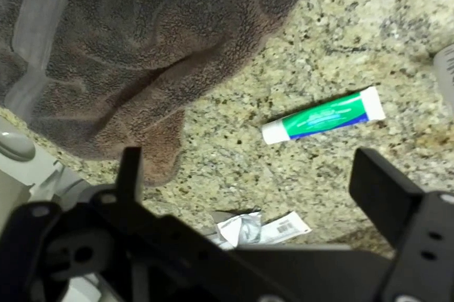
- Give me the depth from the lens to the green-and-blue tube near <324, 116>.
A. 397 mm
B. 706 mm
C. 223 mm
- A
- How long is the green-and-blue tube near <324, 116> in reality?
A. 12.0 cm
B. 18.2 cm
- A
